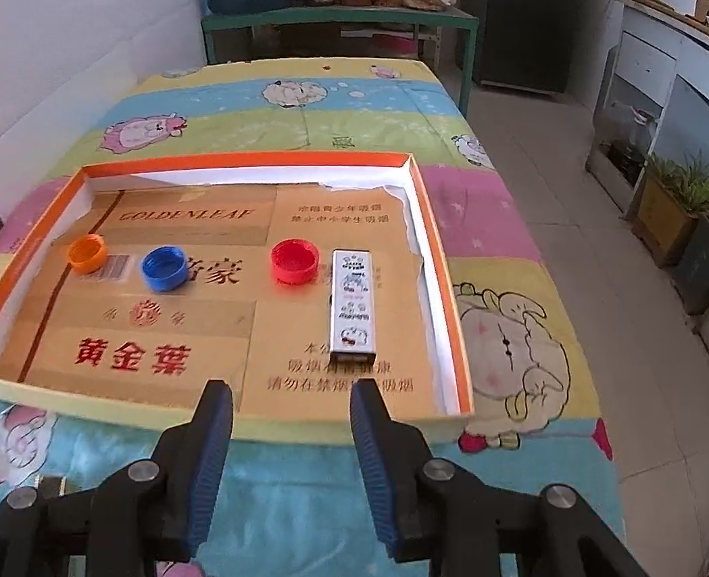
(1) How far would I have to move to get from the spot at pixel (618, 431) to the spot at pixel (146, 5) in a straight line (metres)? Round it.
Solution: 1.33
(2) How much farther away does the spot at pixel (547, 93) sit than the spot at pixel (474, 364) (metres)? Round it.
Solution: 1.85
(3) Quick one: depth of the spot at pixel (146, 5) (metres)? Round it.
Solution: 0.60
(4) Find the distance between the spot at pixel (15, 151) and the camera. I need it in metres. Round it.
Solution: 0.32
(5) Which has more distance from the camera: the spot at pixel (305, 454) or the spot at pixel (281, 36)?
Solution: spot at pixel (281, 36)
(6) How far does the camera sit from the spot at pixel (618, 431) (metres)? Round it.
Solution: 0.75
